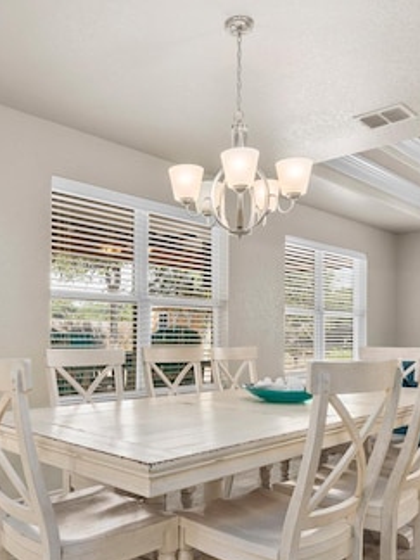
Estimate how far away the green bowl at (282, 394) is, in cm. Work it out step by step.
Endpoints: (247, 391), (311, 396)
Actual span: about 30.4 cm
Span in pixels = sqrt((311 - 247)^2 + (396 - 391)^2) = 64 px
Focal length: about 540 px
Depth = focal length * actual span / span in pixels = 540 * 30.4 / 64 = 256.5 cm
